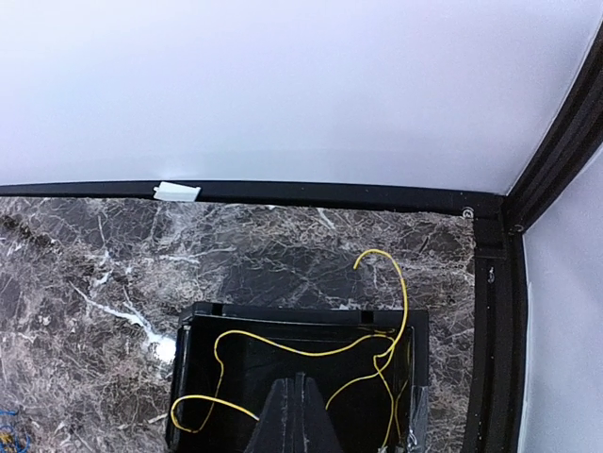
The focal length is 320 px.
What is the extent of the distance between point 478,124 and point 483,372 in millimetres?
201

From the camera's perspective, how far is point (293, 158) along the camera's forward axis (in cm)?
30.0

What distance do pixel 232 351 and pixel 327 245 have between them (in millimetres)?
121

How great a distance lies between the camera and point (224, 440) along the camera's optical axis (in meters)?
0.218

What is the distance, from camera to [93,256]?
326mm

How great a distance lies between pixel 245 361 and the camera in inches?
9.69

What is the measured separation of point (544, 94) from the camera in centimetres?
16.8

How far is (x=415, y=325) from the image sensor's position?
16.4cm

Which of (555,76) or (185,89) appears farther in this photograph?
(185,89)

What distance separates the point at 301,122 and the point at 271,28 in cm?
8.9

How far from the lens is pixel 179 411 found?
0.195m

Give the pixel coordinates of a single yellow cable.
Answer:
(306, 354)

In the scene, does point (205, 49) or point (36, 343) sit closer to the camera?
point (205, 49)

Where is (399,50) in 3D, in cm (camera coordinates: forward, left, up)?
(17.5, -6.7, 11.1)

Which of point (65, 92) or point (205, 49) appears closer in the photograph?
point (205, 49)

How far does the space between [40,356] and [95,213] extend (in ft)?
0.632

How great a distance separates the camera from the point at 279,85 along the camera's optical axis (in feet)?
0.723

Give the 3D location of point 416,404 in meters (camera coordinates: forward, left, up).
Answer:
(0.145, -0.066, -0.093)
